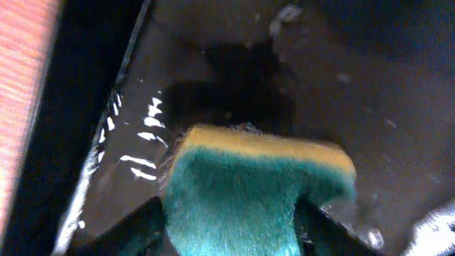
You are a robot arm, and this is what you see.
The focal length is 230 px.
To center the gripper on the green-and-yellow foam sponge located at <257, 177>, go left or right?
Right.
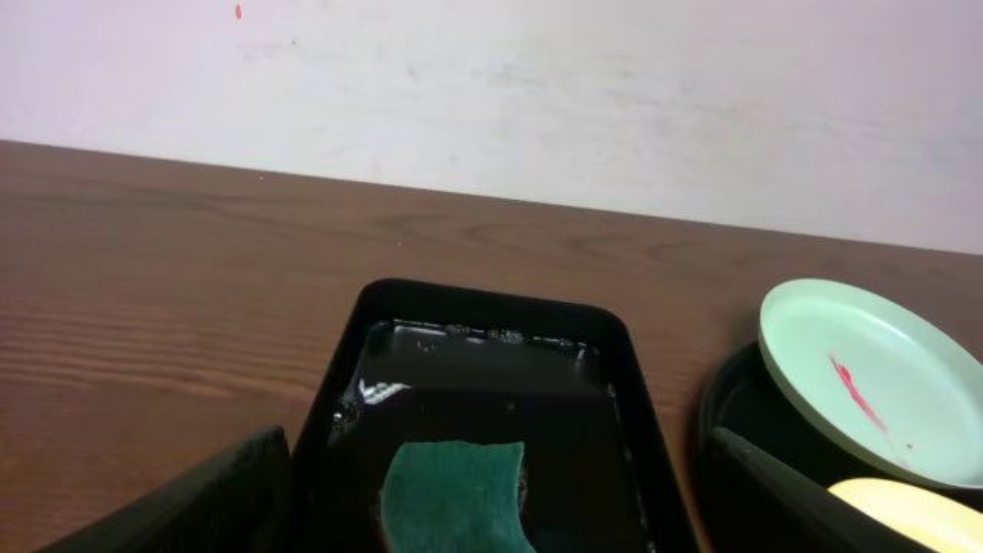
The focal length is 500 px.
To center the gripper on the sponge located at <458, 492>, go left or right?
Left.
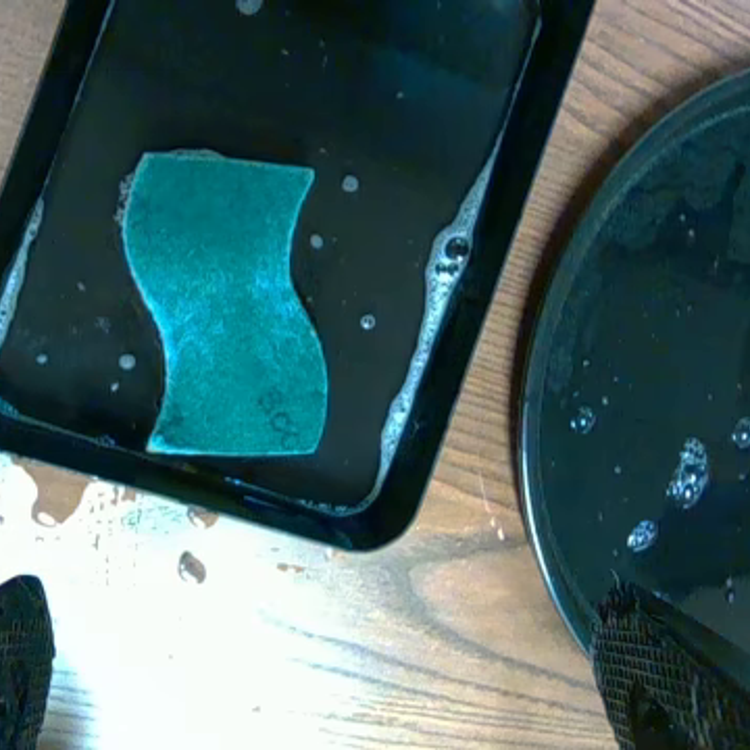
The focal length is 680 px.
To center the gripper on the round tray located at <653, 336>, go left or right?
Right.
